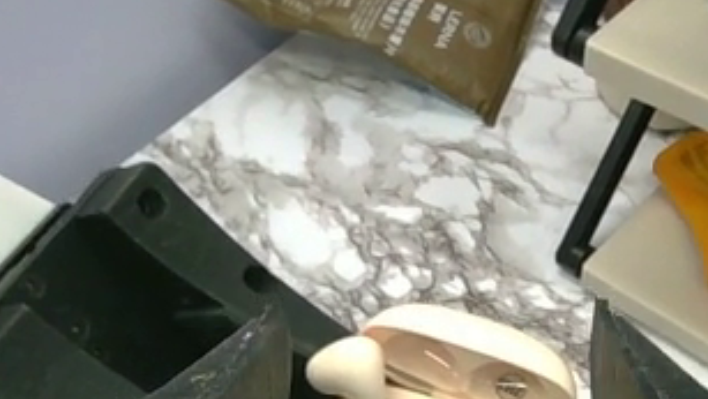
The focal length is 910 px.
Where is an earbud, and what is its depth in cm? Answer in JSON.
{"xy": [347, 370], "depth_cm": 20.4}
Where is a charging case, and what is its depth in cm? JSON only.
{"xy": [476, 386], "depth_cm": 21.1}
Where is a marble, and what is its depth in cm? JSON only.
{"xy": [363, 185], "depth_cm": 76.3}
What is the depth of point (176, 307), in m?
0.231
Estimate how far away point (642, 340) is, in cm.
13.1
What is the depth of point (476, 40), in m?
0.805
